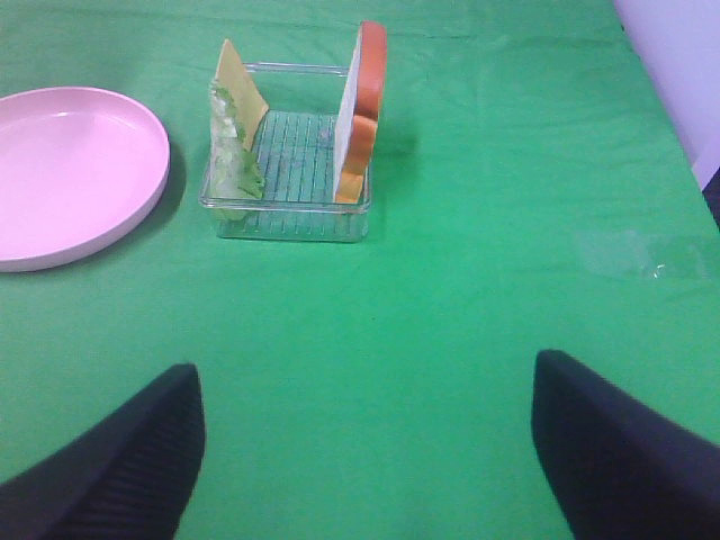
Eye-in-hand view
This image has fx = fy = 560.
What depth does the camera see the spot at pixel (335, 135) at? 0.527m
What depth does the camera see the spot at pixel (674, 295) at? 0.447m
What depth does the camera see the spot at pixel (188, 284) at? 0.430m
What depth does the camera see the spot at pixel (241, 113) at? 0.523m
What depth does the camera see the spot at pixel (583, 426) at? 0.097m
